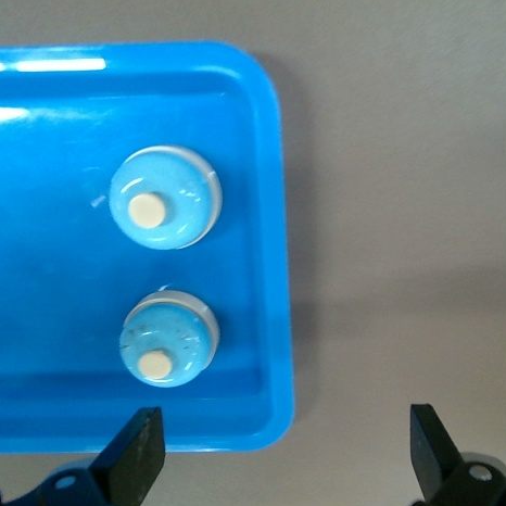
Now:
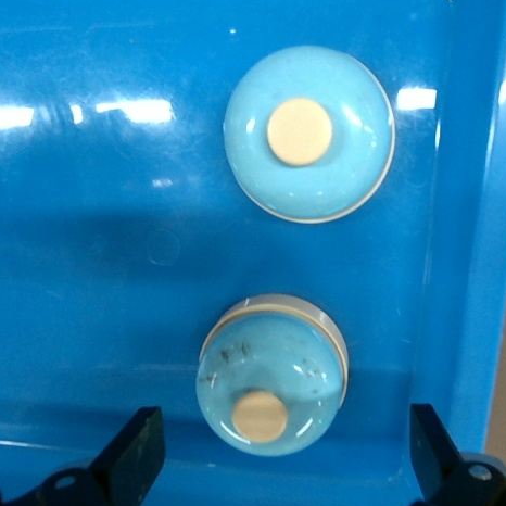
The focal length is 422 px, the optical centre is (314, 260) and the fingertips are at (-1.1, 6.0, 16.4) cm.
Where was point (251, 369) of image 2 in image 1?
[147, 339]
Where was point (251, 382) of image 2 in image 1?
[148, 347]
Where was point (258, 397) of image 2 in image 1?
[154, 355]
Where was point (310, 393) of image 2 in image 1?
[183, 349]
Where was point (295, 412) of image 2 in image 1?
[176, 360]
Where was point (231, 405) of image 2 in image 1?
[139, 360]
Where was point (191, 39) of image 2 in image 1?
[85, 140]
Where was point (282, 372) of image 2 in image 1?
[165, 339]
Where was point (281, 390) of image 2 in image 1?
[166, 349]
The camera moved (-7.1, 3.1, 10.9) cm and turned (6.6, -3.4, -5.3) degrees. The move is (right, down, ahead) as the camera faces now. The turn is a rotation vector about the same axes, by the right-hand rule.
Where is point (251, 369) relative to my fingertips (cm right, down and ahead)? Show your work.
Match in image 1: (147, 339)
Lens distortion: small
Corrected for the turn = (147, 339) rotated by (-6.6, 3.4, 5.3) degrees = (163, 373)
Parallax in x = 163 - 251 = -88 px
Pixels from centre = 163 - 314 = -151 px
Depth = (focal length * move right - pixels from centre * move ahead) / parallax = (422 * (-7.1) - (-151) * 10.9) / (-88) = (-2996.2 - (-1645.9)) / (-88) = -1350.3 / (-88) = 15.3 cm
Right of the camera = (x - centre x) * depth / focal length = (251 - 314) * 15.3 / 422 = -2.3 cm
Down from the camera = (y - centre y) * depth / focal length = (369 - 260) * 15.3 / 422 = 4.0 cm
Offset = (right, down, depth) - fingertips = (-2.3, 4.0, 15.3) - (-1.1, 6.0, 16.4) = (-1.2, -2.0, -1.1) cm
Would closing now pinch that exact spot? no
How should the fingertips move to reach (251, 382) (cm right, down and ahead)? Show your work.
Match in image 1: (148, 347)
Lens distortion: small
Corrected for the turn = (148, 347) rotated by (-6.6, 3.4, 5.3) degrees = (162, 382)
Parallax in x = 162 - 251 = -89 px
Pixels from centre = 162 - 314 = -152 px
Depth = (focal length * move right - pixels from centre * move ahead) / parallax = (422 * (-7.1) - (-152) * 10.9) / (-89) = (-2996.2 - (-1656.8)) / (-89) = -1339.4 / (-89) = 15.0 cm
Right of the camera = (x - centre x) * depth / focal length = (251 - 314) * 15.0 / 422 = -2.2 cm
Down from the camera = (y - centre y) * depth / focal length = (382 - 260) * 15.0 / 422 = 4.3 cm
Offset = (right, down, depth) - fingertips = (-2.2, 4.3, 15.0) - (-1.1, 6.0, 16.4) = (-1.1, -1.7, -1.4) cm
Would closing now pinch that exact spot? maybe
